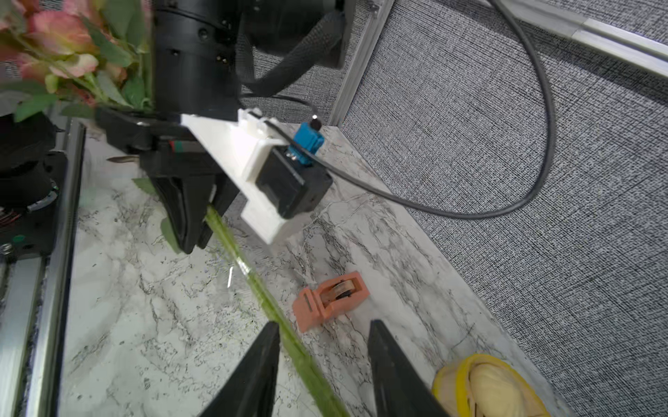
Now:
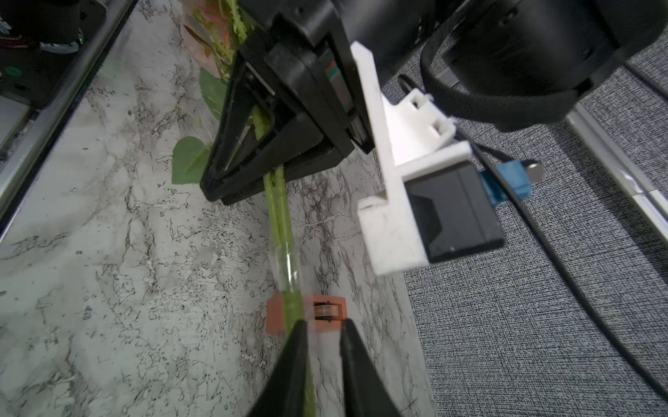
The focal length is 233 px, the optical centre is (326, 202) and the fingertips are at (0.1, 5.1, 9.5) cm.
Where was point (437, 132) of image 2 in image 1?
[261, 130]
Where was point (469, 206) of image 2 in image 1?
[289, 173]
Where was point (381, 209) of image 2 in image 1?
[248, 206]
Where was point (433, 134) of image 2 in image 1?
[260, 133]
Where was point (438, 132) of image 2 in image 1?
[261, 130]
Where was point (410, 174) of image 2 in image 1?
[249, 176]
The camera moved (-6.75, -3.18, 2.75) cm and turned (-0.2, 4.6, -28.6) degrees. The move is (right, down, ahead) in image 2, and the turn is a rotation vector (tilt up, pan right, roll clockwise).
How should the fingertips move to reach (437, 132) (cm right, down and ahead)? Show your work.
Match in image 1: (261, 130)
Lens distortion: small
Corrected for the turn = (261, 130) rotated by (0.2, -4.6, 28.6) degrees = (285, 100)
Shift in x = 285 - 437 = -152 px
Pixels from centre = 285 - 326 = -41 px
Depth = (focal length * move right - pixels from centre * move ahead) / shift = (233 * (-6.75) - (-41) * 2.75) / (-152) = (-1572.75 - (-112.75)) / (-152) = -1460 / (-152) = 9.6 cm
Right of the camera ≈ 4.6 cm
Down from the camera ≈ -2.7 cm
Offset = (right, down, depth) - fingertips = (4.6, -2.7, 9.6) - (0.1, 5.1, 9.5) = (4.5, -7.8, 0.1) cm
Between the fingers? no
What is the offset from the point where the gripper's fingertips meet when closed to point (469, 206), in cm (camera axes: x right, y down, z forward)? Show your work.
Match in image 1: (289, 173)
Lens distortion: small
Corrected for the turn = (289, 173) rotated by (0.2, -4.6, 28.6) degrees = (289, 153)
Shift in x = 289 - 469 = -180 px
Pixels from centre = 289 - 326 = -37 px
Depth = (focal length * move right - pixels from centre * move ahead) / shift = (233 * (-6.75) - (-37) * 2.75) / (-180) = (-1572.75 - (-101.75)) / (-180) = -1471 / (-180) = 8.2 cm
Right of the camera = (x - centre x) * depth / focal length = (469 - 326) * 8.2 / 233 = 5.0 cm
Down from the camera = (y - centre y) * depth / focal length = (206 - 202) * 8.2 / 233 = 0.1 cm
Offset = (right, down, depth) - fingertips = (5.0, 0.1, 8.2) - (0.1, 5.1, 9.5) = (4.9, -5.0, -1.3) cm
Between the fingers? no
